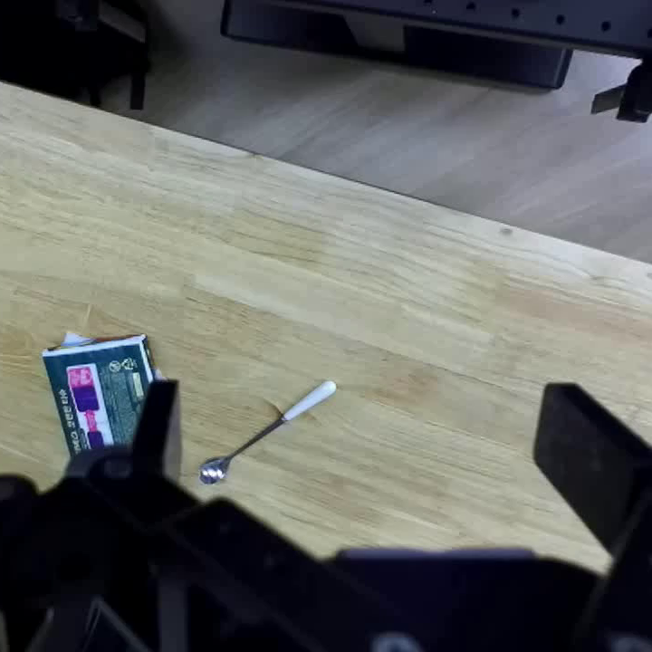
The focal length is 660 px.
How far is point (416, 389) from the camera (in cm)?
62.3
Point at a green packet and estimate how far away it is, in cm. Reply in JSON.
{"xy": [102, 394], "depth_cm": 67.2}
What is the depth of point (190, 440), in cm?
69.4
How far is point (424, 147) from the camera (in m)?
1.278
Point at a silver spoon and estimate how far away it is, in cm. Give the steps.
Position in the image: (268, 431)
Opposite edges: (199, 480), (336, 388)
Apparent size = sqrt((336 - 199)^2 + (480 - 388)^2) = 165 px
Physical size: about 17.4 cm
Distance from the camera = focal length * physical size / apparent size = 660 * 17.4 / 165 = 69.6 cm
